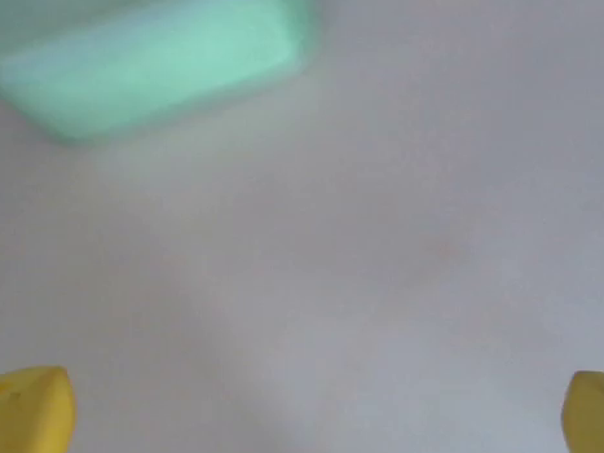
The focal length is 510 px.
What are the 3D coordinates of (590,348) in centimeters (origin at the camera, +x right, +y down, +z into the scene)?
(14.3, 6.0, 24.8)

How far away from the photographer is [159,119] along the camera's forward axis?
0.368 m

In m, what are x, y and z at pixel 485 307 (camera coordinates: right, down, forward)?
(0.097, 0.043, 0.267)

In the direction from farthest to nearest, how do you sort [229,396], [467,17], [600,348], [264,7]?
[467,17] > [264,7] > [229,396] > [600,348]

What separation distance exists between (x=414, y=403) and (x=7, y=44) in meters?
0.306

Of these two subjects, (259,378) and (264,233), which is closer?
(259,378)

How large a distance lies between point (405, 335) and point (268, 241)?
0.324 ft

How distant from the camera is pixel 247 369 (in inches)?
11.18

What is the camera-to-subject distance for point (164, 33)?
0.992 ft

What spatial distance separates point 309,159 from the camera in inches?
12.86

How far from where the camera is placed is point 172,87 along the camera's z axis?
344 mm

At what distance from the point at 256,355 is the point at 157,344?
6.2 cm

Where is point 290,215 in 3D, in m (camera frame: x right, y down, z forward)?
(-0.007, -0.007, 0.315)

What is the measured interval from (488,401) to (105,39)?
289mm

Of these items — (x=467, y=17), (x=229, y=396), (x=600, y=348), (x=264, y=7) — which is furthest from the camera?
(x=467, y=17)

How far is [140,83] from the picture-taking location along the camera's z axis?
333 millimetres

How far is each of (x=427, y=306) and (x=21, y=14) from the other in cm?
29.7

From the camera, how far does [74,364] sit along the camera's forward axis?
30.9 cm

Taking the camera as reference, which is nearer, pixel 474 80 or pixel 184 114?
pixel 474 80

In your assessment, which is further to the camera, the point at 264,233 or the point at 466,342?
the point at 264,233

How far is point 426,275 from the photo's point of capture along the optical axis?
28.1 centimetres

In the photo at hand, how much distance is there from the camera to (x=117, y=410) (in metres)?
0.292

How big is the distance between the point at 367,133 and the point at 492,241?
103 millimetres
